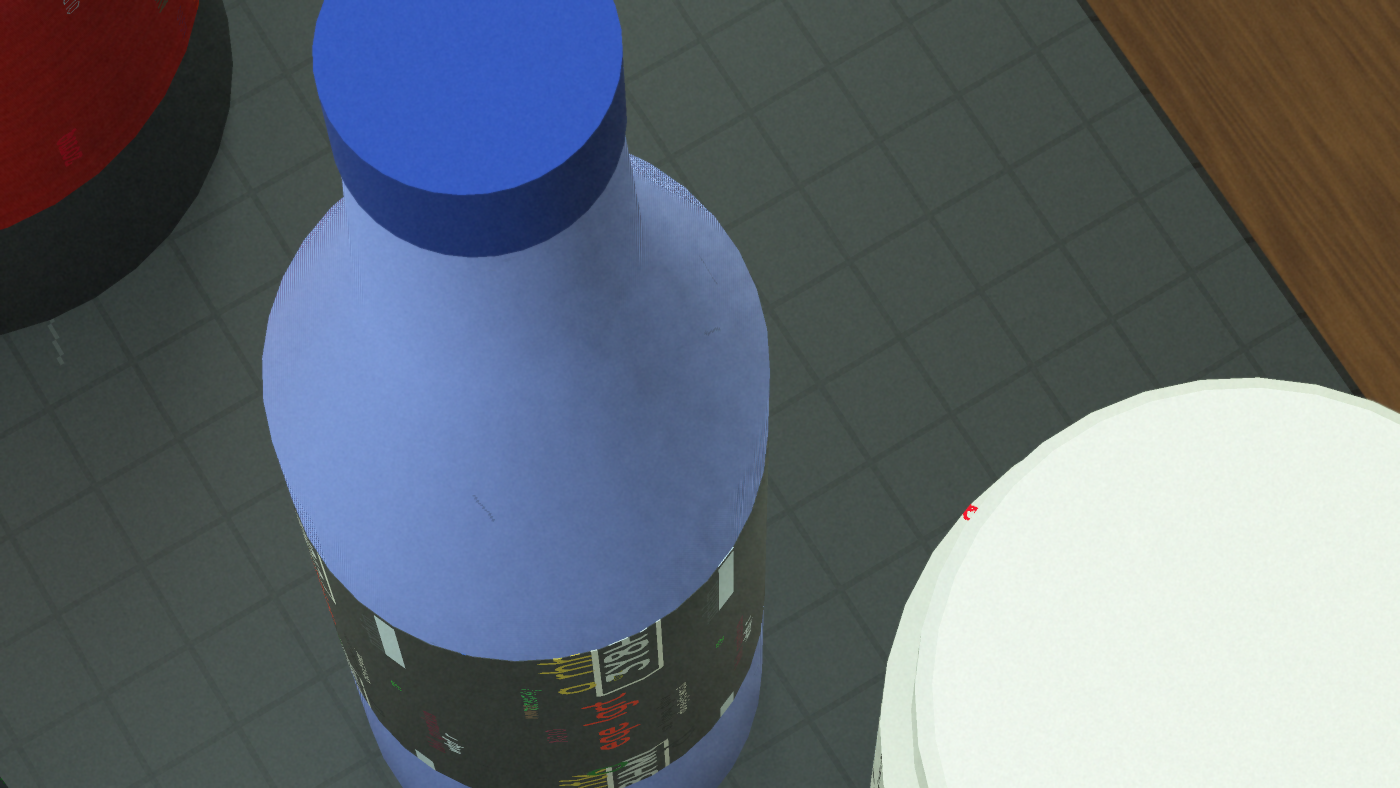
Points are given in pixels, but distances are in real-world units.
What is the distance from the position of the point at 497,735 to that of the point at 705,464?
0.077 m

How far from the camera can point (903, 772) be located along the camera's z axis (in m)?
0.507

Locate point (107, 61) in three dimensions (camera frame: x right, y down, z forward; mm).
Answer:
(-83, -46, 573)

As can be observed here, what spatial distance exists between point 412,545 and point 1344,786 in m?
0.115

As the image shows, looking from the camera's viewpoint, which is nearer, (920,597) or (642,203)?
(642,203)

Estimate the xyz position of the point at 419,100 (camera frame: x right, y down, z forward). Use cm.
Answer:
(-2.7, -2.8, 39.4)

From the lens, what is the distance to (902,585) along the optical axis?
61.9cm

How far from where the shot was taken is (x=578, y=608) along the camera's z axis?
0.478 metres

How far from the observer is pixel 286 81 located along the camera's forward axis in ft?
2.118

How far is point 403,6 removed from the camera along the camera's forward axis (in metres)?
0.398

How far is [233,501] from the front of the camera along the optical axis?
2.046 ft

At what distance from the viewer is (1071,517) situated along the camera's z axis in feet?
1.638

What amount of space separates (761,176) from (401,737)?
12.2 cm

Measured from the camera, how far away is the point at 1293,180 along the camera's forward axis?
5.195 ft

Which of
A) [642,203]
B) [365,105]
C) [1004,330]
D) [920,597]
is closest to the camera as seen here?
[365,105]

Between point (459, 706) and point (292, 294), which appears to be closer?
point (292, 294)

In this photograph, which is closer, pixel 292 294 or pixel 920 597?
pixel 292 294

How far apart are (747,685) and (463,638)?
98 mm

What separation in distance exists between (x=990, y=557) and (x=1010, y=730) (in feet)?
0.071

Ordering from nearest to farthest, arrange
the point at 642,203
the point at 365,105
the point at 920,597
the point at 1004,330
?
the point at 365,105 < the point at 642,203 < the point at 920,597 < the point at 1004,330

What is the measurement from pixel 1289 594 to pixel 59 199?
0.654 ft

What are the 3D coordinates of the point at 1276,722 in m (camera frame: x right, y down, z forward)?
(0.069, 0.039, 0.491)

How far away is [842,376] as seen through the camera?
0.629 m
